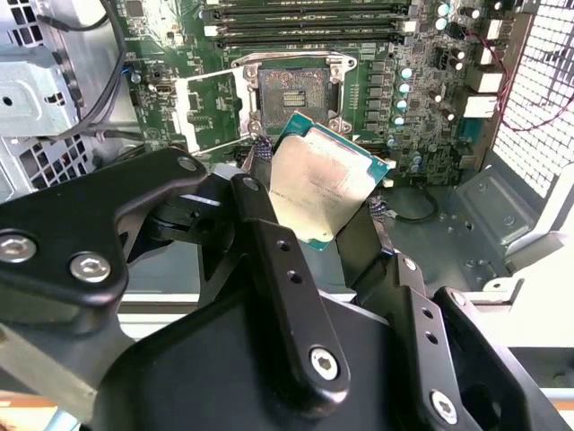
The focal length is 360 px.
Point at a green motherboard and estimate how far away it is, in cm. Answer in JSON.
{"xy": [224, 69], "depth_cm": 29.6}
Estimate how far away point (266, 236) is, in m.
0.09
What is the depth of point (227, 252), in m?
0.10
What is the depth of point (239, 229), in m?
0.10
